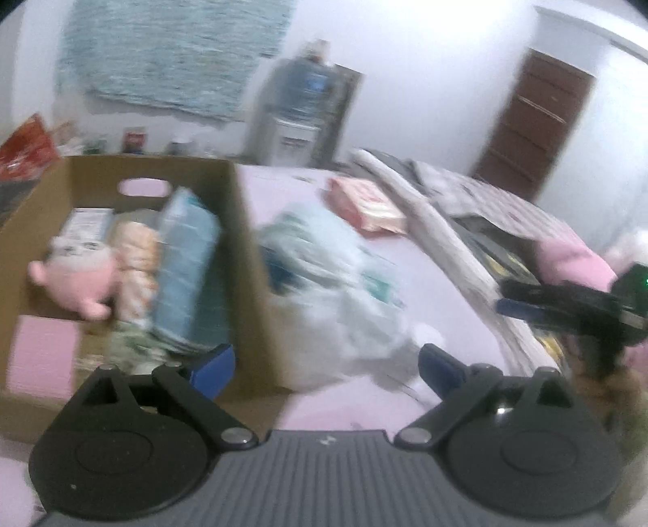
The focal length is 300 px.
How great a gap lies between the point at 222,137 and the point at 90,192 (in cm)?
165.1

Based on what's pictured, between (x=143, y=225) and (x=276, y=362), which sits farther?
(x=143, y=225)

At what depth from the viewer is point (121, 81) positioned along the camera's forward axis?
4.087ft

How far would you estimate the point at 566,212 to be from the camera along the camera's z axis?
2.08m

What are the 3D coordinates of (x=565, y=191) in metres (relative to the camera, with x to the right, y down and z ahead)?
(2.187, -0.683, 2.053)

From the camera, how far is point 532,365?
411 millimetres

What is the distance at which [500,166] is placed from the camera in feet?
8.47

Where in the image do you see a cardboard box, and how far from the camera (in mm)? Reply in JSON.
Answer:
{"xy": [242, 259], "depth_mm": 294}

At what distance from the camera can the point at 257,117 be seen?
183.9 cm

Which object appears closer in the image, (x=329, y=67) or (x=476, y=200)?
(x=476, y=200)

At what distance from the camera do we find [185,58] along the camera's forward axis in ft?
4.43

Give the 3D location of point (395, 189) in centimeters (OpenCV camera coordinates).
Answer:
(16.9, -17.7, 69.4)

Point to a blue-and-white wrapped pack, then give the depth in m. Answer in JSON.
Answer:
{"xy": [186, 276], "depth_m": 0.306}

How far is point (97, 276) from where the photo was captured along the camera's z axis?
0.26 metres

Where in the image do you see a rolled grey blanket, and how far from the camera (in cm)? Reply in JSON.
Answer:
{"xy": [441, 247], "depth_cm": 58.6}

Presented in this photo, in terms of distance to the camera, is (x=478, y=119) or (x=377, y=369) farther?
(x=478, y=119)

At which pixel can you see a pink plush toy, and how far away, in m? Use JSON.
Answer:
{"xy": [76, 276], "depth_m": 0.240}

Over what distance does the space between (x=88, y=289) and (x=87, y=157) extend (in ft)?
0.80

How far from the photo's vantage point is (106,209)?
0.40m

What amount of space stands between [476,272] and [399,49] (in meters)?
2.03

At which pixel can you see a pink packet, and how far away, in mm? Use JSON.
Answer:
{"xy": [366, 204], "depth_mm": 628}

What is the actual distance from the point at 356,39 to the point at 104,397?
222.5cm
